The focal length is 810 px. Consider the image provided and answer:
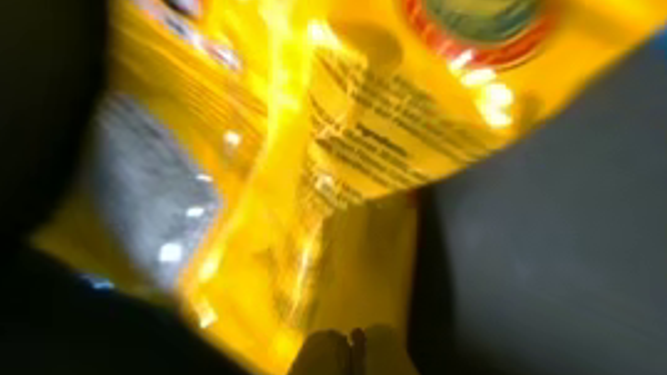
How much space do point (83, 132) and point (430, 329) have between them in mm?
101

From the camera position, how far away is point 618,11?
0.435 feet

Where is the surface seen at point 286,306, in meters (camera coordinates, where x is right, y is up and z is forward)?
(-0.010, -0.025, 0.179)

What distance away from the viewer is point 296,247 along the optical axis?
0.562 ft

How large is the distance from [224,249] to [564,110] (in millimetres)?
82

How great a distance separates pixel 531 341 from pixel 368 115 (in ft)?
0.274

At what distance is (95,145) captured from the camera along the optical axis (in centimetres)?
19.9

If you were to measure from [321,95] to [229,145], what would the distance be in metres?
0.032

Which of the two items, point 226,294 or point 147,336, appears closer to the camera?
point 226,294

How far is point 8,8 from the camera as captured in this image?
0.156m

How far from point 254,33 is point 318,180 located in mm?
31

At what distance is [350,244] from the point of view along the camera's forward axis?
0.555ft

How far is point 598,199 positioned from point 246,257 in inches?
3.13

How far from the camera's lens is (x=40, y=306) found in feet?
0.673

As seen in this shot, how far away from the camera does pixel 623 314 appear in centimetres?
18.8

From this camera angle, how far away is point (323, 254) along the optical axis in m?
0.169

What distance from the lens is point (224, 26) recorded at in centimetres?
15.9

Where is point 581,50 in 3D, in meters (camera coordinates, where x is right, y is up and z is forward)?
(0.044, 0.024, 0.139)

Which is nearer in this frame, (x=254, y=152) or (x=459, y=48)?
(x=459, y=48)

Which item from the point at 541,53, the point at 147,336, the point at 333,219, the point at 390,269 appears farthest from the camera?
the point at 147,336

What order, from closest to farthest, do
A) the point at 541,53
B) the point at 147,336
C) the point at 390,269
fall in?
the point at 541,53 → the point at 390,269 → the point at 147,336

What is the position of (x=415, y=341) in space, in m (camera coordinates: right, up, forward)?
(0.021, -0.039, 0.215)

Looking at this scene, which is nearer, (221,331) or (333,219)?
(333,219)
